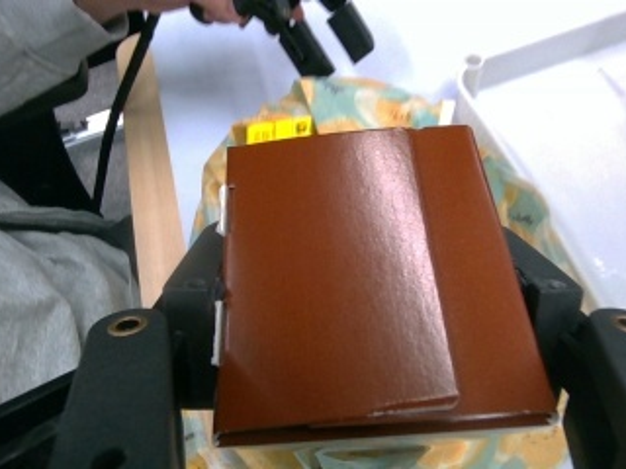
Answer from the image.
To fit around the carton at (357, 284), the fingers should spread 5.5 cm.
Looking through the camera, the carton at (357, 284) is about 8.0 cm away.
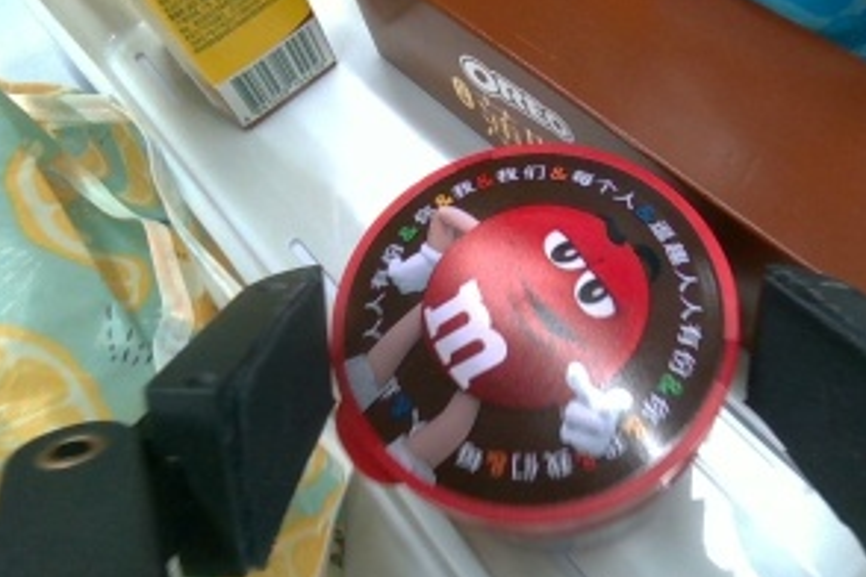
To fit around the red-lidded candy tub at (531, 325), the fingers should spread 5.9 cm.
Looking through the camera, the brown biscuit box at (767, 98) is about 13.4 cm away.
